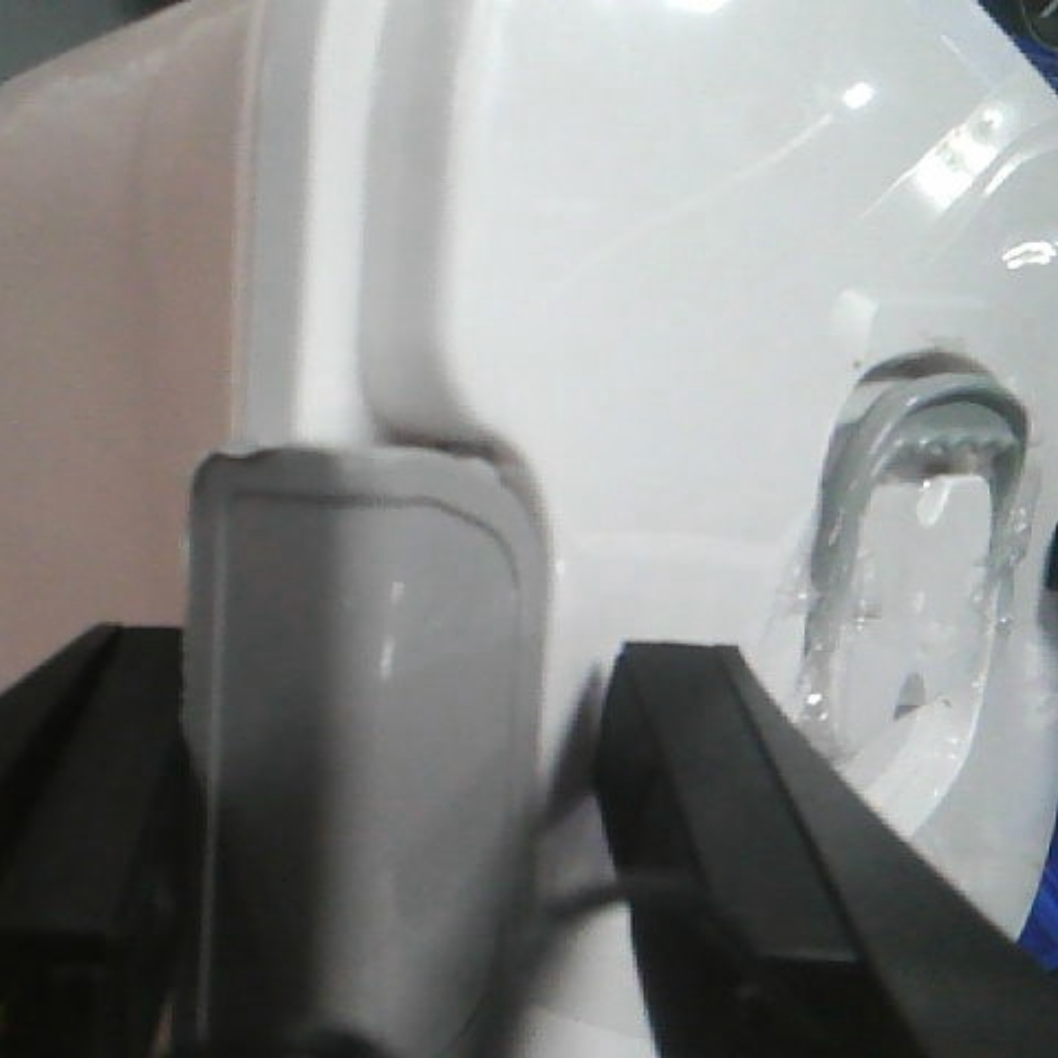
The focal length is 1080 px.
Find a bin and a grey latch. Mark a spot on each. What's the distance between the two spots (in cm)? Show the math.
Bin: at (642, 289), depth ≈ 11.9 cm
Grey latch: at (355, 728), depth ≈ 9.2 cm
Gap across the image ≈ 5.2 cm
Depth gap = 11.9 - 9.2 = 2.7 cm
Straight-line distance = sqrt(gap across the image^2 + depth gap^2) = sqrt(5.2^2 + 2.7^2) = 5.9 cm
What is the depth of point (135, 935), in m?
0.07
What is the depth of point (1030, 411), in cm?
20.6
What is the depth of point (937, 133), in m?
0.16
